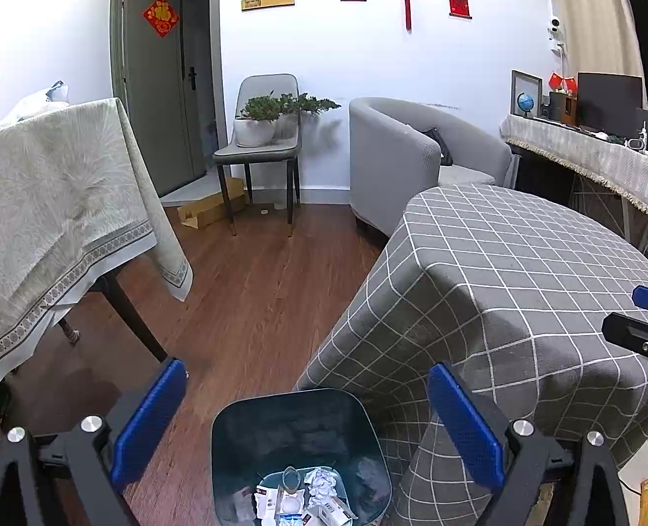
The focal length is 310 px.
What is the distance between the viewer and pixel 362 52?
1.415 metres

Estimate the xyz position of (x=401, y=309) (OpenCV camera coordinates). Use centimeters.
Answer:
(8.4, 4.9, 31.7)

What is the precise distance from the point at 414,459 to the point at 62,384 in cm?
103.2

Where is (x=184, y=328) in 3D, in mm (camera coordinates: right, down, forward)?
(-467, 219, 927)

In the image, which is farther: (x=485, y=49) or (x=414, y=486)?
(x=485, y=49)

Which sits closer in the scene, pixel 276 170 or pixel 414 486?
pixel 414 486

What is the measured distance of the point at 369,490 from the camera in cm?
42.1

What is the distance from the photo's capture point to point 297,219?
5.480 feet

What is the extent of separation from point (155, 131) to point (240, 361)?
2108 mm

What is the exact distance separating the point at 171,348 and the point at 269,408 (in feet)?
1.917

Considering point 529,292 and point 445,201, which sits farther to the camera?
point 445,201

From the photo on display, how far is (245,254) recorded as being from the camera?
1.351 m

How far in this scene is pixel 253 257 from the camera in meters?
1.331

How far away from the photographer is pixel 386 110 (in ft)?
4.696

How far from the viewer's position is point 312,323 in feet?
3.186

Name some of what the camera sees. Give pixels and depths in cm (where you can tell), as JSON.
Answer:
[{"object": "collected trash", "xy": [303, 502], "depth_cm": 46.2}, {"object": "pale patterned cloth", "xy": [11, 205]}, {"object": "grey checked tablecloth", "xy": [506, 284], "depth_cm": 24.8}, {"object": "wood floor", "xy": [239, 304], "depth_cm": 104.4}, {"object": "chair bearing potted plants", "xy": [263, 116], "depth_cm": 127.2}, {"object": "grey armchair", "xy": [407, 156], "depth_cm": 101.6}]

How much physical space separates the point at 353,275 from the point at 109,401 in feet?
3.208

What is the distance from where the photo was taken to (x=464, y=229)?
35.1 cm
